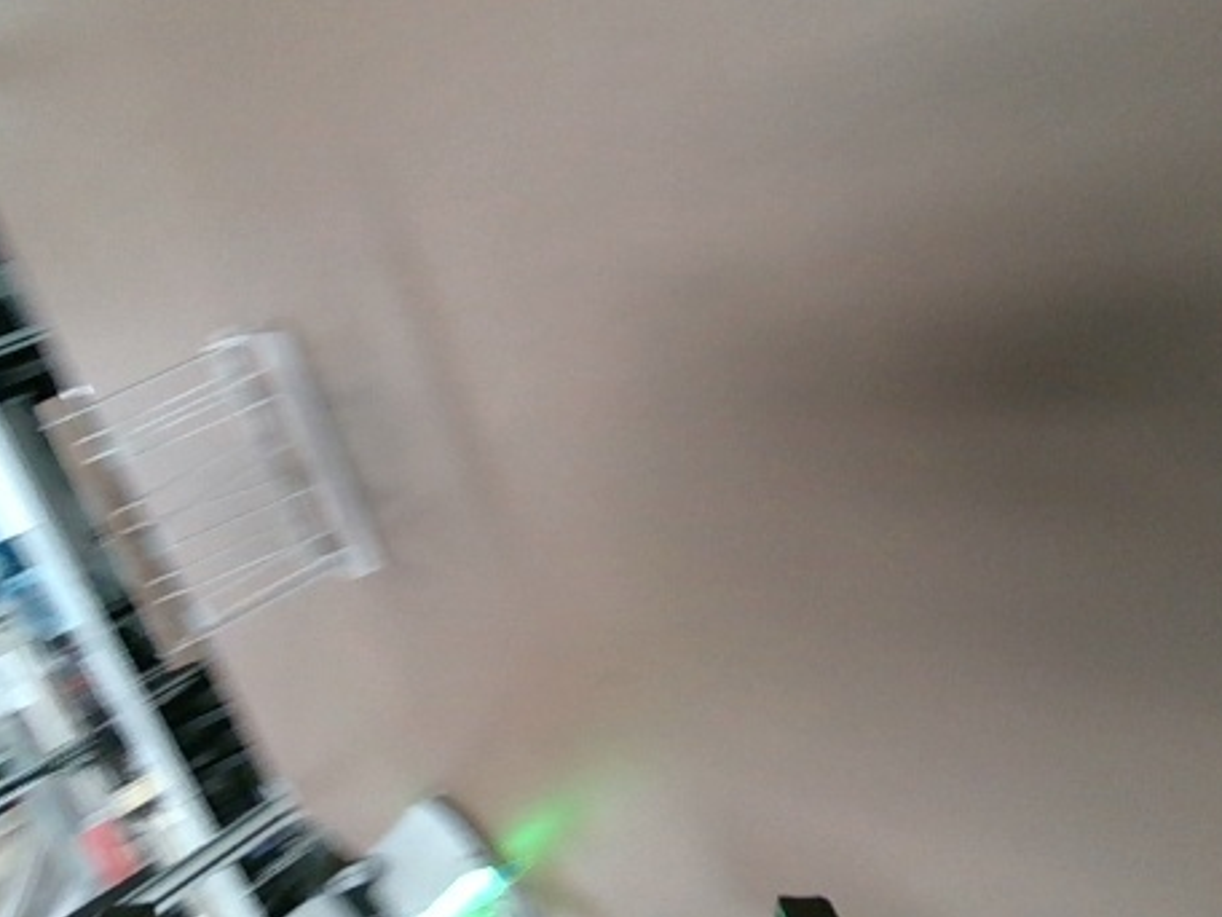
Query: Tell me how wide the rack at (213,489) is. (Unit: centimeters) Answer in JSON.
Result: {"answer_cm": 22.3}
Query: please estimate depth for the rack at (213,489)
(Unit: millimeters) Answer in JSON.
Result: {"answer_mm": 958}
